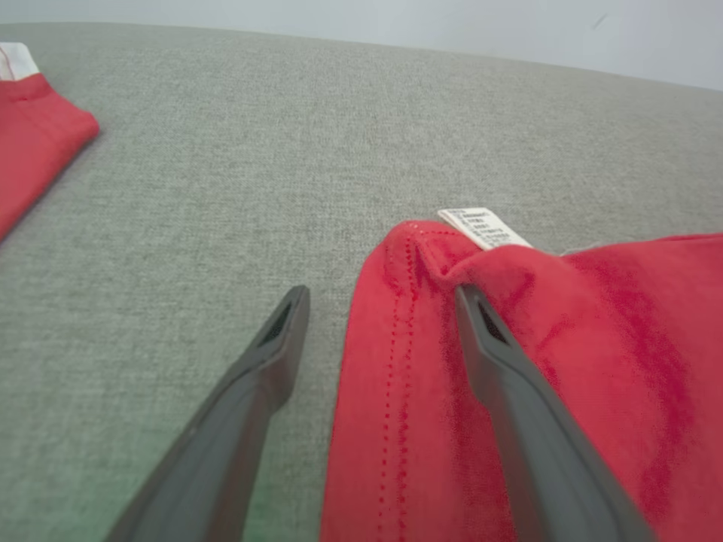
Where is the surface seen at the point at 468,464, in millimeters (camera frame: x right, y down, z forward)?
(23, 42, 79)

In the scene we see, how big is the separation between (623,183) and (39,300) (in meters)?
0.20

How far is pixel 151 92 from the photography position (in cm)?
16.0

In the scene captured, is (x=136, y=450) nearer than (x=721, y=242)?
Yes

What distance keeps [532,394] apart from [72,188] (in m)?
0.14

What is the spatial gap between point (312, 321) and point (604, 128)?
172 mm

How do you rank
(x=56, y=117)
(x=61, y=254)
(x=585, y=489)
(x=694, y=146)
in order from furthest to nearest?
(x=694, y=146) → (x=56, y=117) → (x=61, y=254) → (x=585, y=489)

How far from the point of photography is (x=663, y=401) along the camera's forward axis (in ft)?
0.28

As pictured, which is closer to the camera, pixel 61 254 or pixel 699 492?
pixel 699 492

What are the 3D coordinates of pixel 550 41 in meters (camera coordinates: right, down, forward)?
(0.206, -0.251, 0.380)

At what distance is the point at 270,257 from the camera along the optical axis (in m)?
0.11

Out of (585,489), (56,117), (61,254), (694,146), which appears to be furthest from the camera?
(694,146)

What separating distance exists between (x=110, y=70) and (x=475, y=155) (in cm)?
17.7

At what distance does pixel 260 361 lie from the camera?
0.251 ft

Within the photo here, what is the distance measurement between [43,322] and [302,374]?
6.6 cm

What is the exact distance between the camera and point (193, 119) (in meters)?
0.15

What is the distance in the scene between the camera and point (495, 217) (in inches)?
4.85

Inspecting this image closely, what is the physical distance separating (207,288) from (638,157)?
0.18 meters

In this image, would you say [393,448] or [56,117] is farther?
[56,117]

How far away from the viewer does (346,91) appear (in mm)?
174

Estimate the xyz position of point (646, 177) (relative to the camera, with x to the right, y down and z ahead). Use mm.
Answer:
(119, -39, 146)

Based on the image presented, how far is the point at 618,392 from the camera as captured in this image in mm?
86

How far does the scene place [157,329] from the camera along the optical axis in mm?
93
